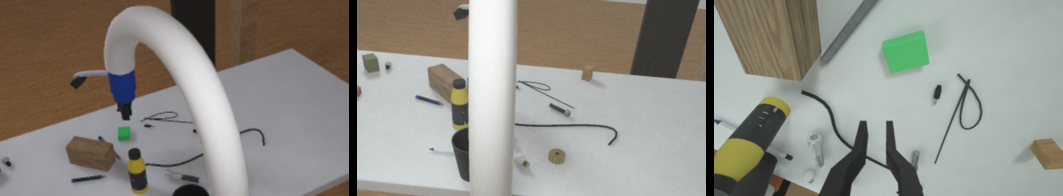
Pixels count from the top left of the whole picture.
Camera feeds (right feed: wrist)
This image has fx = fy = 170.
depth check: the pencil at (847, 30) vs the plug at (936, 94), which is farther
the plug

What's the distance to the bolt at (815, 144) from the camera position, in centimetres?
about 29 cm

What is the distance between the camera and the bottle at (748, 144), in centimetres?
about 20 cm

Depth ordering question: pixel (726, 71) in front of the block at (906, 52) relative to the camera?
no

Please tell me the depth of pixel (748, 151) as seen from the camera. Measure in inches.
about 8 in

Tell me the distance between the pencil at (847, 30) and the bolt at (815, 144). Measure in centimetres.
about 20 cm

